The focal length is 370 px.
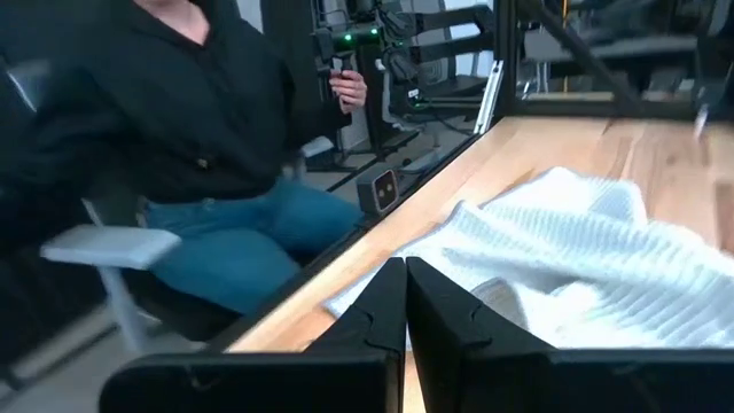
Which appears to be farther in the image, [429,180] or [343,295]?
[429,180]

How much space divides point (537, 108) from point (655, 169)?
0.298 m

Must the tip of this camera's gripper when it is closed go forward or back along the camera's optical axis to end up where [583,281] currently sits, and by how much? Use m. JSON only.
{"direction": "forward", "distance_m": 0.191}

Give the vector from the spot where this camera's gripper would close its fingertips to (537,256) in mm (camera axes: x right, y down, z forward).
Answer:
(140, 25, 227)

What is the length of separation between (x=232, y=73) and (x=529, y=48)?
0.529m

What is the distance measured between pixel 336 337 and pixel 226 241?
0.617 meters

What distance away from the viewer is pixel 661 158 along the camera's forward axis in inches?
18.81

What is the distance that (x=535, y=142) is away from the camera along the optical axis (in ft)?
1.945

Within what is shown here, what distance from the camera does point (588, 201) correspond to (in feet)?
1.351

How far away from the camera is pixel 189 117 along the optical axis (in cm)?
56.6

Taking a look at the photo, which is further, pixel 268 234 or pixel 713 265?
pixel 268 234

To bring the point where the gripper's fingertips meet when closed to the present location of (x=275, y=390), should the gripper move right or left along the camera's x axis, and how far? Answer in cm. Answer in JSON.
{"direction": "left", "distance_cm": 2.0}

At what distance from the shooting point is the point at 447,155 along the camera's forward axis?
0.593 m

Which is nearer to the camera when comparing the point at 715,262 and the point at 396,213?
the point at 715,262

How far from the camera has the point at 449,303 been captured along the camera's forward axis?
75 mm

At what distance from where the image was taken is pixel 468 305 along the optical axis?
0.241 feet

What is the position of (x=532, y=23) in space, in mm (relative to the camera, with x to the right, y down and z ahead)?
(291, -331, 666)

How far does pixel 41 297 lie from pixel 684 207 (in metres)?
2.032

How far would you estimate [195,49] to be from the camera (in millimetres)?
569

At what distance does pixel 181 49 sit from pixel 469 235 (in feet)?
1.637

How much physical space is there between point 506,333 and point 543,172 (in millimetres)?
474

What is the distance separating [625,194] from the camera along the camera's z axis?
1.235ft

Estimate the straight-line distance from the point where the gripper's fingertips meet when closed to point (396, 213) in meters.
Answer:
0.340

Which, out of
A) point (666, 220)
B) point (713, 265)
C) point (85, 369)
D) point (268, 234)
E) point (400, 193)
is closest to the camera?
point (713, 265)

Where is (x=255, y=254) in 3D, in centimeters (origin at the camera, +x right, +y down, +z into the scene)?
(-19.4, 7.7, 62.6)

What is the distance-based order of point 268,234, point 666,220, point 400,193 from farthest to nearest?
1. point 268,234
2. point 400,193
3. point 666,220

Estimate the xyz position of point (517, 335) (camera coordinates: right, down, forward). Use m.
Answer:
(0.024, 0.021, 0.062)
